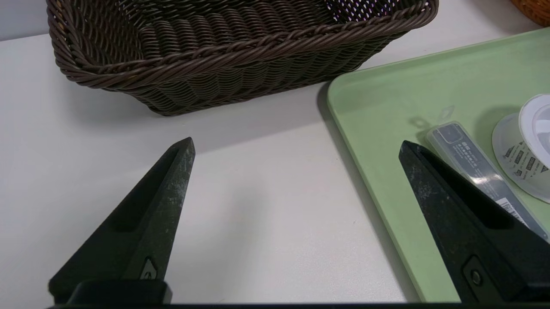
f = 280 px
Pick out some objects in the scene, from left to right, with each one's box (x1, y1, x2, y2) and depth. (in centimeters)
dark brown wicker basket: [47, 0, 438, 115]; 18.8 cm
green tray: [328, 28, 550, 302]; 29.3 cm
clear plastic box: [427, 121, 549, 242]; 26.2 cm
white plastic cup: [492, 94, 550, 203]; 25.0 cm

